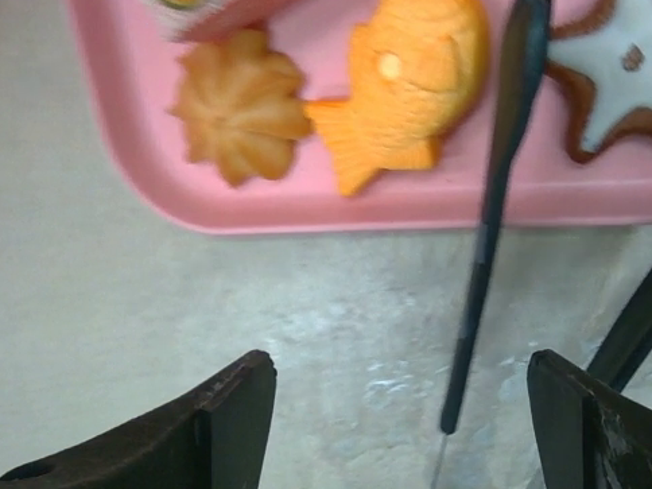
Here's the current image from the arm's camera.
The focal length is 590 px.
For alignment with the fish biscuit located at (x=411, y=70), what lateral step should the arm take? Answer in centimeters.
0.3 cm right.
Under 20 cm from my fingertips to the star biscuit located at (x=633, y=43)?
A) No
B) Yes
B)
I need the approach-axis distance from the fingertips to the fish biscuit located at (x=411, y=70).
A) 5.4 cm
B) 2.7 cm
C) 10.6 cm
D) 20.9 cm
A)
